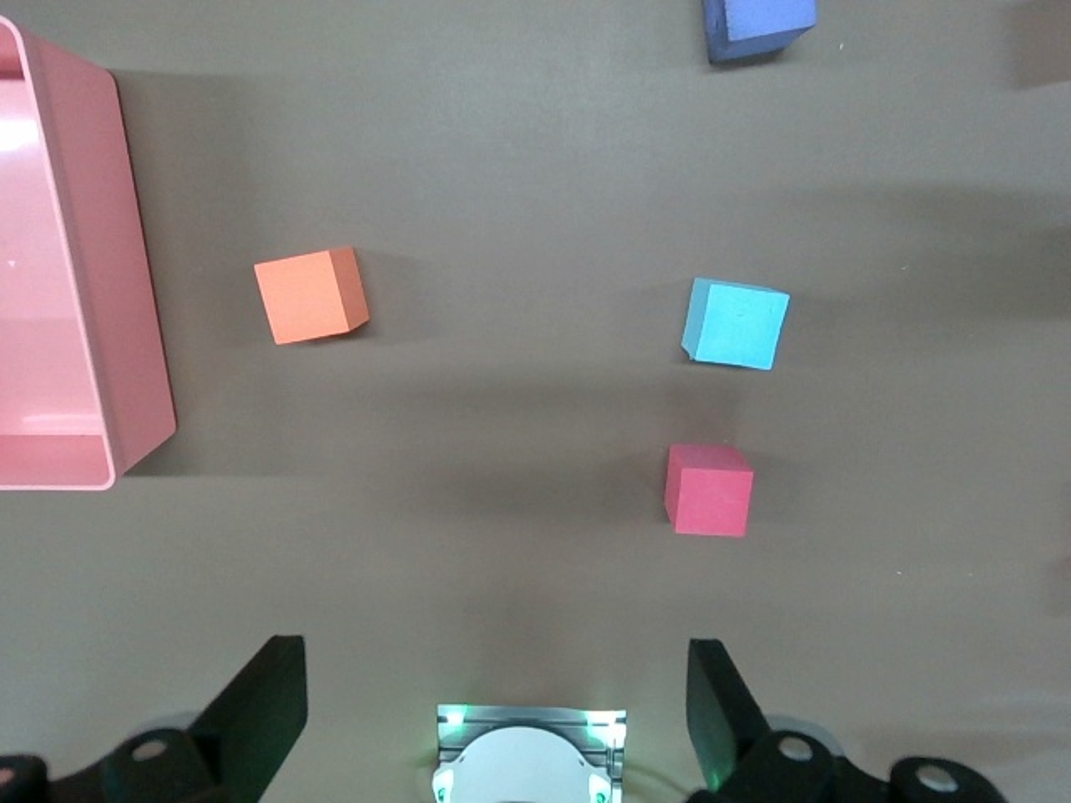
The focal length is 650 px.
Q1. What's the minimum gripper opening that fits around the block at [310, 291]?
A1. Approximately 3.0 inches

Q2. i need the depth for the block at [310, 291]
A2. Approximately 19.2 inches

